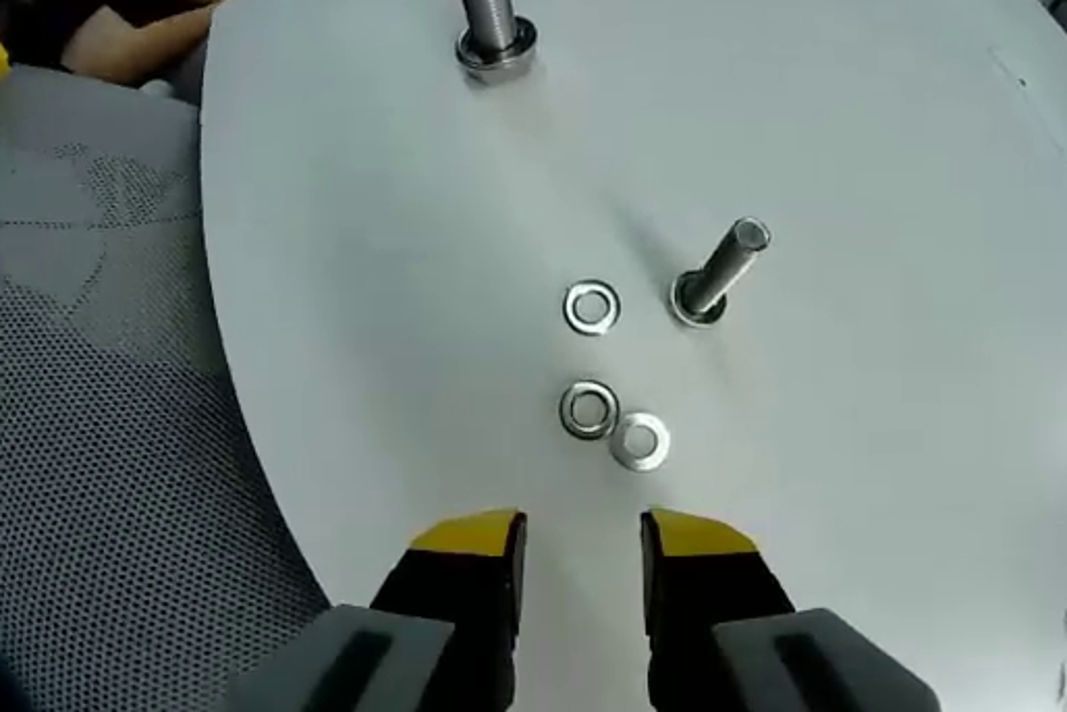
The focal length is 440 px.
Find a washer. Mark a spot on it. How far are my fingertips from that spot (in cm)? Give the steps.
Where the fingertips would meet: pixel (600, 500), depth ≈ 12.8 cm
Washer: pixel (584, 387), depth ≈ 14.5 cm
Forward = object depth − fingertip depth = 14.5 − 12.8 = 1.7 cm
Right of the fingertips ≈ -0.4 cm
Down from the fingertips ≈ -3.4 cm
Total distance = √(forward² + right² + down²) = √(1.7² + (-0.4)² + (-3.4)²) = 3.8 cm
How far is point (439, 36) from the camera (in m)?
0.187
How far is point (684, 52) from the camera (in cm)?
17.6
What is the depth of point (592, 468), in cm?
13.9
